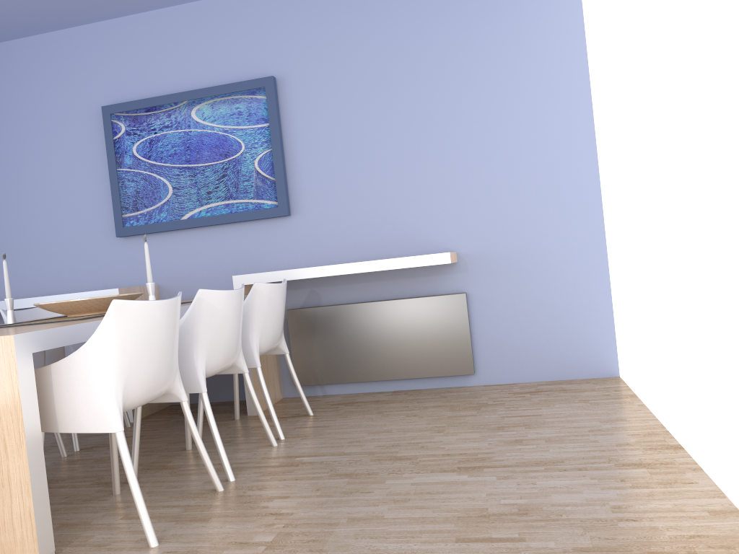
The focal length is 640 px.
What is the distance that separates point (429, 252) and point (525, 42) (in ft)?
4.55

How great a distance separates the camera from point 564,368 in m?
3.87

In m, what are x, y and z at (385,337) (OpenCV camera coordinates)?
(0.10, 0.38, 4.02)

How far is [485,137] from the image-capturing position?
3.92m

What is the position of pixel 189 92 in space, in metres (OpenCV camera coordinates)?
(-1.19, -1.22, 4.24)

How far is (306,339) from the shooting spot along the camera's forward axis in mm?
4124

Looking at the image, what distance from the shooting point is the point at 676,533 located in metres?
1.74

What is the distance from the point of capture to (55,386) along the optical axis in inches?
83.0

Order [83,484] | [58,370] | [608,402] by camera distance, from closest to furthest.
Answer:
[58,370] → [83,484] → [608,402]

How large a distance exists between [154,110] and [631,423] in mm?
3476

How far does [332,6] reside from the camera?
409cm

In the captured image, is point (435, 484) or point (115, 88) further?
point (115, 88)

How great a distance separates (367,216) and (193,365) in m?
1.78

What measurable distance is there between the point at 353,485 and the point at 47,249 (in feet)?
10.8

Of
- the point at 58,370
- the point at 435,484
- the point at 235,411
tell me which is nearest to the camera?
the point at 58,370

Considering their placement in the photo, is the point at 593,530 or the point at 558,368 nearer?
the point at 593,530

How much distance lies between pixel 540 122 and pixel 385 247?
3.97ft

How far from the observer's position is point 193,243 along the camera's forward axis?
4355 mm

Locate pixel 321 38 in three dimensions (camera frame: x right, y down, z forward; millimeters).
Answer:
(-308, -1531, 4108)

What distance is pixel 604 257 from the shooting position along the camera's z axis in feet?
12.5

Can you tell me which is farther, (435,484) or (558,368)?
(558,368)

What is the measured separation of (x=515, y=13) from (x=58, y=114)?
3192 millimetres

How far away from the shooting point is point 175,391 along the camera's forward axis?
8.08 feet
